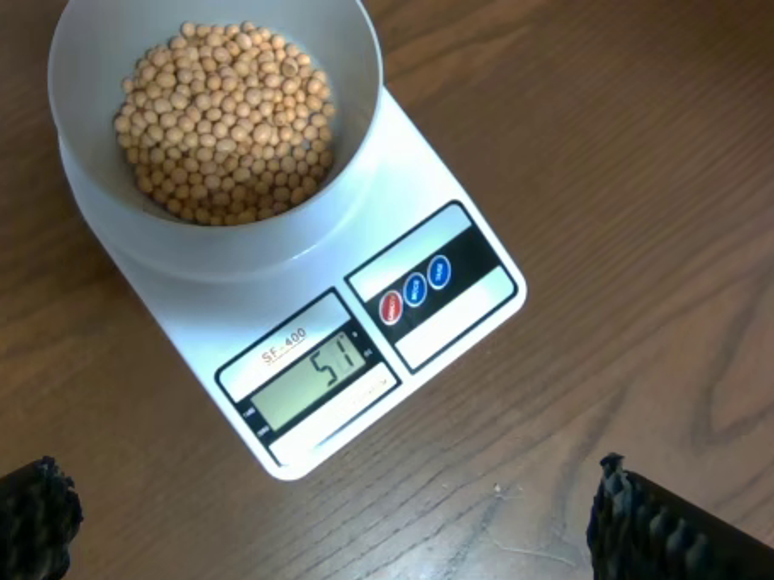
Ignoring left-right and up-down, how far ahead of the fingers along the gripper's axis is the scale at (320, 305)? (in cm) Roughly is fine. About 16 cm along the axis.
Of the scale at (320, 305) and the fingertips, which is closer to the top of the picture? The scale at (320, 305) is closer to the top edge than the fingertips.
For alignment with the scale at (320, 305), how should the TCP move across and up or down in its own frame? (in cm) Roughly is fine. The gripper should go 1 cm to the left and 4 cm down.
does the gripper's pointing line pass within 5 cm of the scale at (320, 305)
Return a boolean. True
